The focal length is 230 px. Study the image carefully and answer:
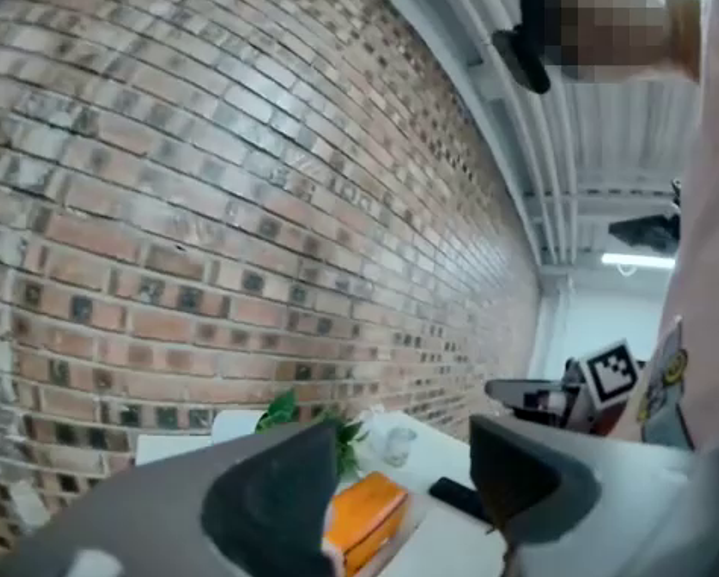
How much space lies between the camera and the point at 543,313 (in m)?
2.768

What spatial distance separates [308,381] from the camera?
54.4 centimetres

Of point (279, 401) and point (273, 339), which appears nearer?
point (279, 401)

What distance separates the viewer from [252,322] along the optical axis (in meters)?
0.458

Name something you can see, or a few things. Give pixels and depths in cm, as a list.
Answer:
- dark phone (454, 495): 31.2 cm

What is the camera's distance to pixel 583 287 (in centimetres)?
244.5

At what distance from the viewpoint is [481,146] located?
1139mm

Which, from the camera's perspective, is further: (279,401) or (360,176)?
(360,176)

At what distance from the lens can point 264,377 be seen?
475 mm

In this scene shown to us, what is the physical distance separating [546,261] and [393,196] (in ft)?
10.617

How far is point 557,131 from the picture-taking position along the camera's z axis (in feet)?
3.705

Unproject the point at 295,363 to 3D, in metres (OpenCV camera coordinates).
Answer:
(-0.156, 0.176, 0.521)

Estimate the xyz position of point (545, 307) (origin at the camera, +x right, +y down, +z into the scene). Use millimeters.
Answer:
(2787, 244, 2768)

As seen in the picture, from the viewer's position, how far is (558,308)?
8.570ft

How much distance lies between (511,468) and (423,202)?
0.862 meters

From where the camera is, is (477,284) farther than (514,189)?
No

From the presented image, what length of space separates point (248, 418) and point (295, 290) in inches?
11.72

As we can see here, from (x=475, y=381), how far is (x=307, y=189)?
4.704 feet
